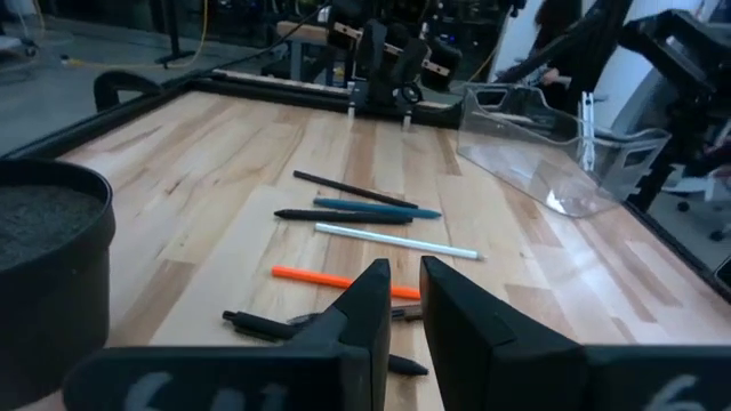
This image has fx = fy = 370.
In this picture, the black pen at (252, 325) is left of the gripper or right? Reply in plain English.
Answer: To reach the black pen at (252, 325), the hand has to go left.
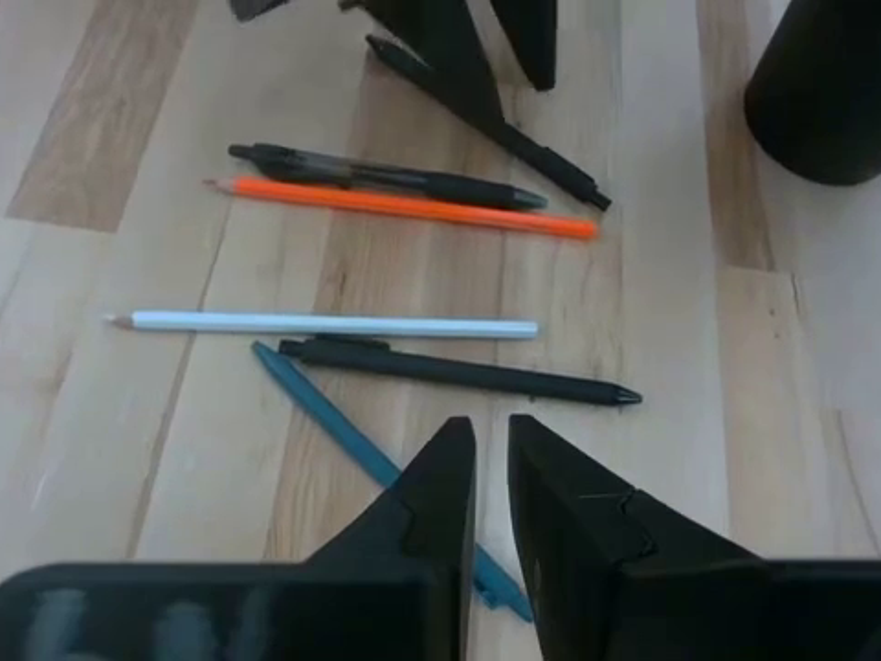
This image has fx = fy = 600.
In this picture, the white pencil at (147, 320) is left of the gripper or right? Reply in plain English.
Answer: To reach the white pencil at (147, 320), the hand has to go left.
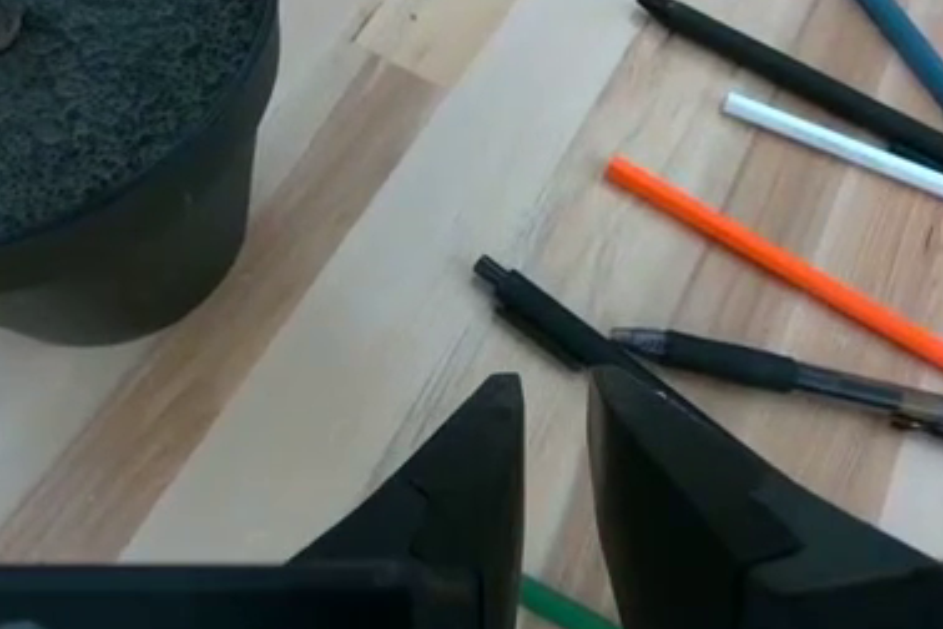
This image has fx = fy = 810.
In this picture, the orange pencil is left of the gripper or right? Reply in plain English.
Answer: To reach the orange pencil, the hand has to go right.
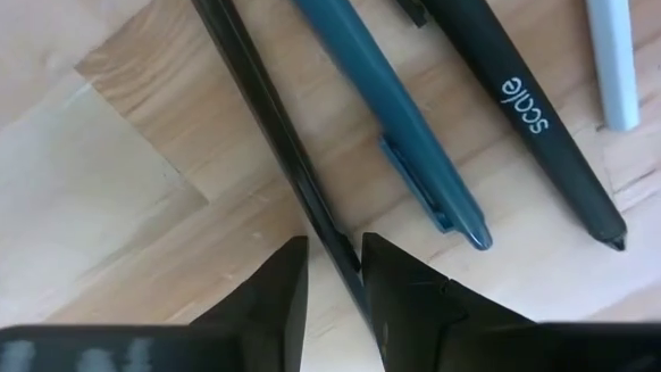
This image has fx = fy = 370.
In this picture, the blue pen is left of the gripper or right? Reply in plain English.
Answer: To reach the blue pen, the hand has to go right.
